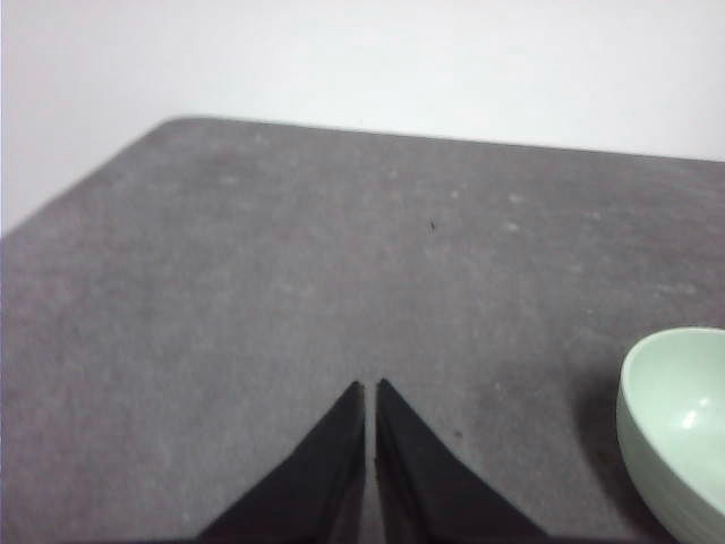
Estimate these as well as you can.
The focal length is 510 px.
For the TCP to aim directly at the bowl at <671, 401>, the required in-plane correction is 15.5 cm right and 8.6 cm down.
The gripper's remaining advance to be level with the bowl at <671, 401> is 12.3 cm.
